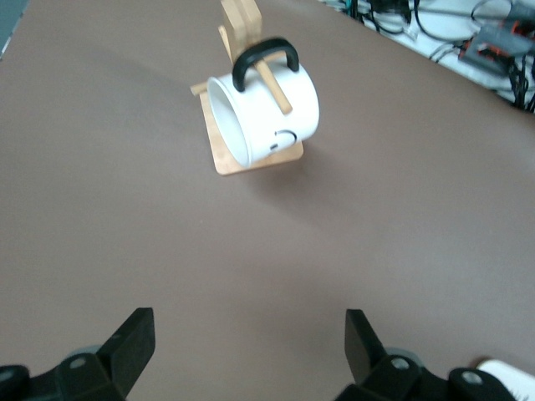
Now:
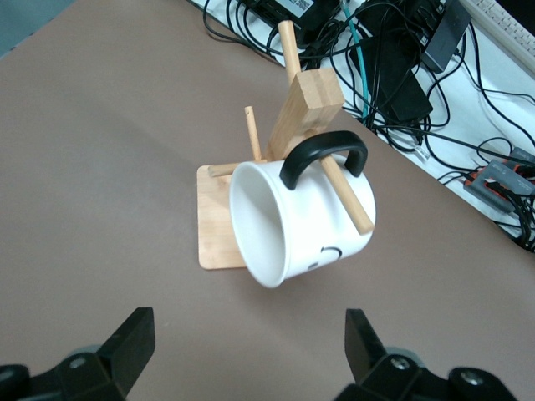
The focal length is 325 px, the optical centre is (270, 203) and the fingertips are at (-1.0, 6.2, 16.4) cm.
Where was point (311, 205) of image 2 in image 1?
[259, 100]
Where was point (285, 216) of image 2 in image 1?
[239, 114]
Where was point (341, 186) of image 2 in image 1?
[269, 82]
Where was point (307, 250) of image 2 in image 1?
[263, 136]
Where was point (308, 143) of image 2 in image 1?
[245, 54]
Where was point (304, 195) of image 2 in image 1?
[253, 94]
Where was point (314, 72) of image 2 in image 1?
out of view
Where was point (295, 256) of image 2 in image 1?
[254, 142]
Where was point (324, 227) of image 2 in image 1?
[272, 116]
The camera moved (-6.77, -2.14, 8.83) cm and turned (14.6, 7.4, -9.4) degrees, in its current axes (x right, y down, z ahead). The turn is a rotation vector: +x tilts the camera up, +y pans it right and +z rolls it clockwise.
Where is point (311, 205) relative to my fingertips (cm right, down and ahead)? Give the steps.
Same point in image 1: (259, 100)
Lens distortion: small
With the camera's turn undone = (259, 100) rotated by (-14.6, -7.4, 9.4) degrees = (228, 181)
Disparity in x = 228 - 311 = -83 px
Pixels from centre = 228 - 270 = -42 px
Depth = (focal length · move right - pixels from centre · move ahead) / disparity = (325 · (-6.77) - (-42) · 8.83) / (-83) = (-2200.25 - (-370.86)) / (-83) = -1829.39 / (-83) = 22.0 cm
Right of the camera = (x - centre x) · depth / focal length = (311 - 270) · 22.0 / 325 = 2.8 cm
Down from the camera = (y - centre y) · depth / focal length = (205 - 203) · 22.0 / 325 = 0.1 cm
From the fingertips = (right, down, depth) - fingertips = (2.8, 0.1, 22.0) - (-1.0, 6.2, 16.4) = (3.8, -6.1, 5.6) cm
Between the fingers? no
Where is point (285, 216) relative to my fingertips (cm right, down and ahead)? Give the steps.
Same point in image 1: (239, 114)
Lens distortion: small
With the camera's turn undone = (239, 114) rotated by (-14.6, -7.4, 9.4) degrees = (206, 191)
Disparity in x = 206 - 285 = -79 px
Pixels from centre = 206 - 270 = -64 px
Depth = (focal length · move right - pixels from centre · move ahead) / disparity = (325 · (-6.77) - (-64) · 8.83) / (-79) = (-2200.25 - (-565.12)) / (-79) = -1635.13 / (-79) = 20.7 cm
Right of the camera = (x - centre x) · depth / focal length = (285 - 270) · 20.7 / 325 = 1.0 cm
Down from the camera = (y - centre y) · depth / focal length = (216 - 203) · 20.7 / 325 = 0.8 cm
From the fingertips = (right, down, depth) - fingertips = (1.0, 0.8, 20.7) - (-1.0, 6.2, 16.4) = (2.0, -5.4, 4.3) cm
Between the fingers? no
